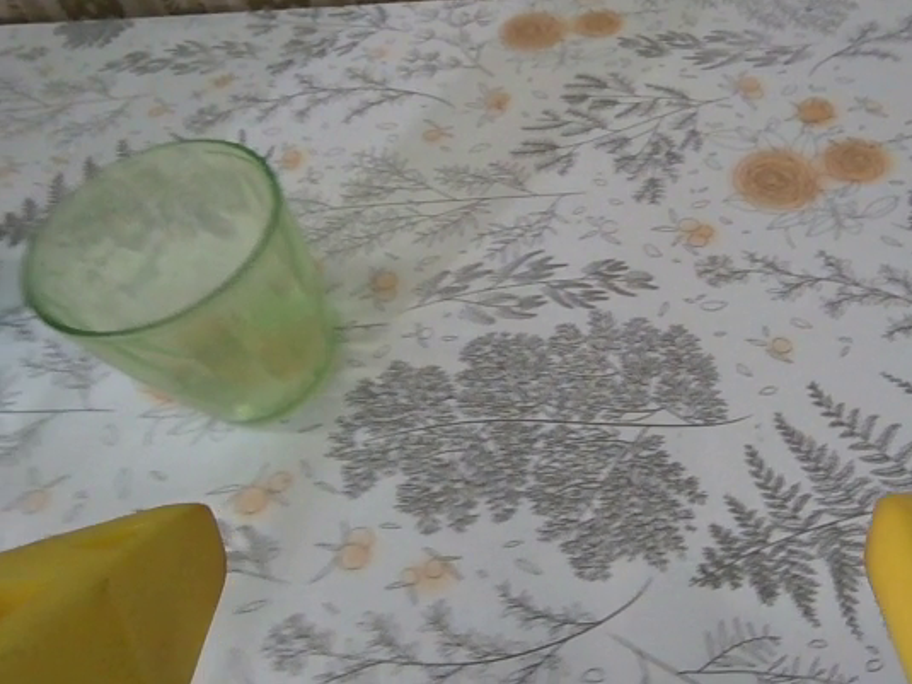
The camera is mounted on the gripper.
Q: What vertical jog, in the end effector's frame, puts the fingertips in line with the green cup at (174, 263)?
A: Down by 2.9 cm.
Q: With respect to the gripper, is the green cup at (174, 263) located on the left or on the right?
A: Left!
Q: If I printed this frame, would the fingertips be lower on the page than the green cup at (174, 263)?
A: Yep.
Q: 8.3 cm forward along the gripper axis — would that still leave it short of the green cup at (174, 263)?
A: Yep.
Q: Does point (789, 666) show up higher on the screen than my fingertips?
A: Nope.
